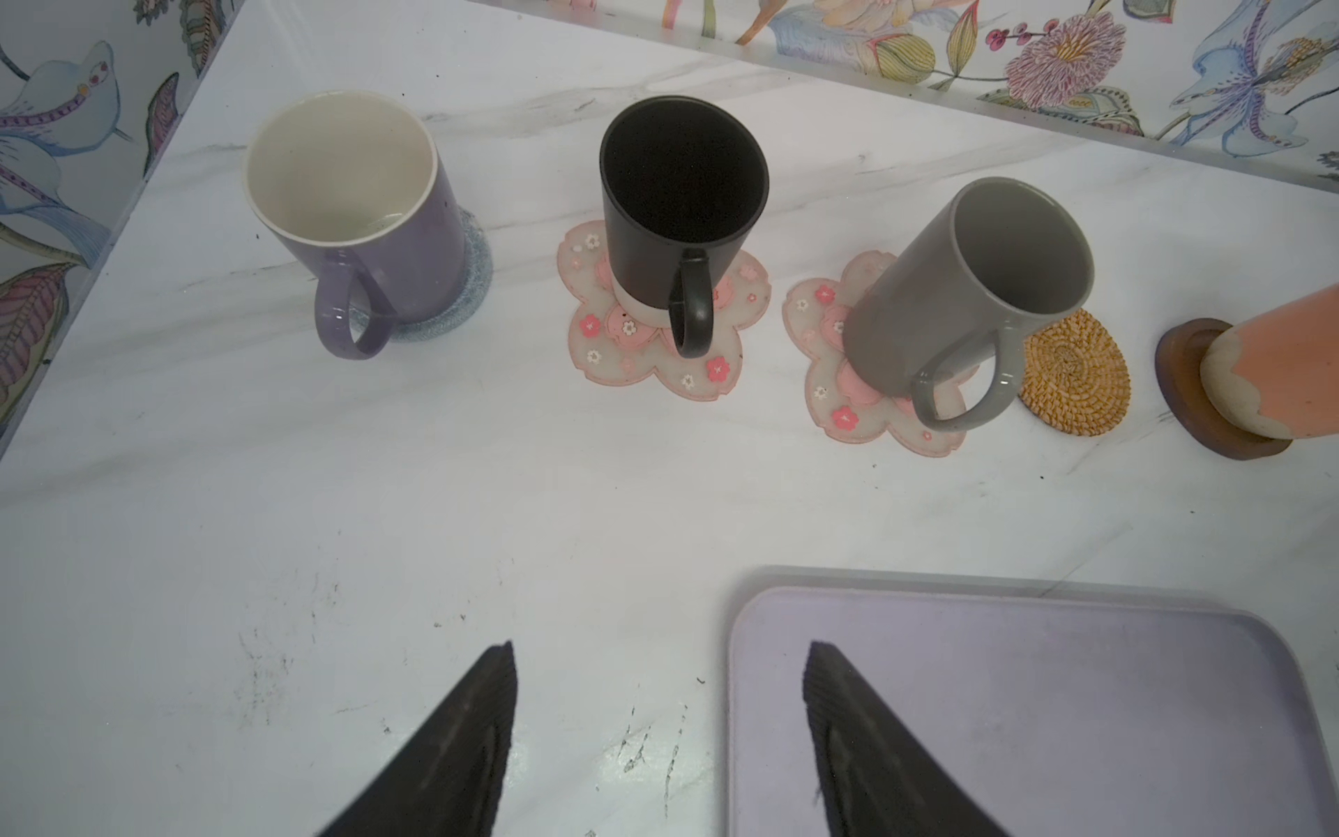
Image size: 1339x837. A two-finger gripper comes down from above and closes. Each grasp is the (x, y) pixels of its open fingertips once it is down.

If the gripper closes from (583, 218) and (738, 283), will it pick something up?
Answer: Yes

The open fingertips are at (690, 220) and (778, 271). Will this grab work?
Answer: Yes

